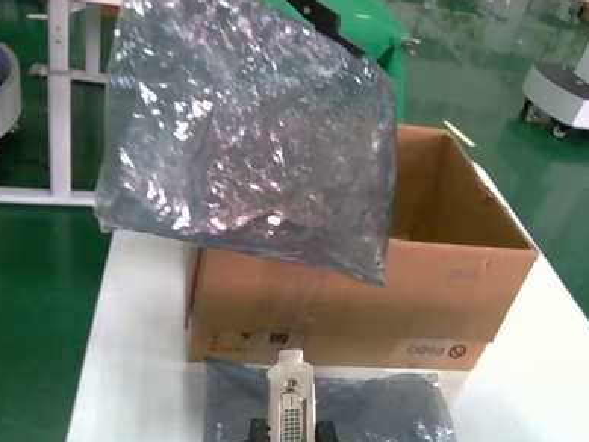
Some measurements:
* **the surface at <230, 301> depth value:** 534 mm
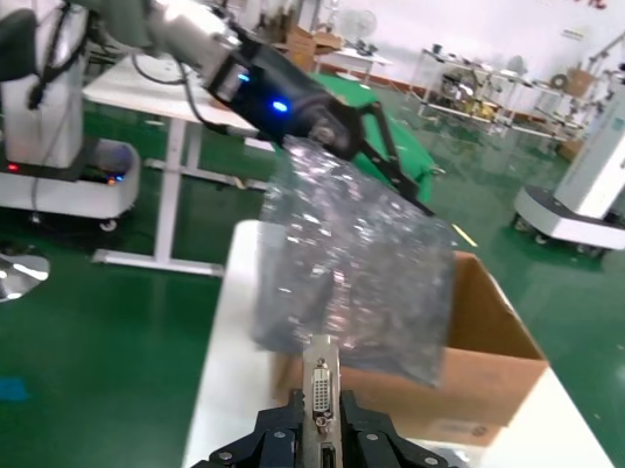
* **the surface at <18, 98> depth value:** 1681 mm
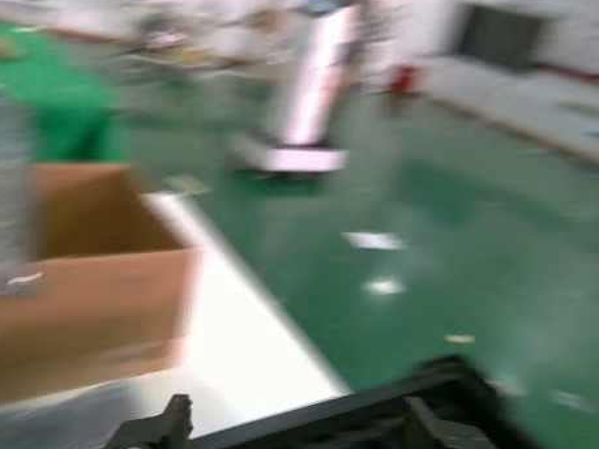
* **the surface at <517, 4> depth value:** 7890 mm
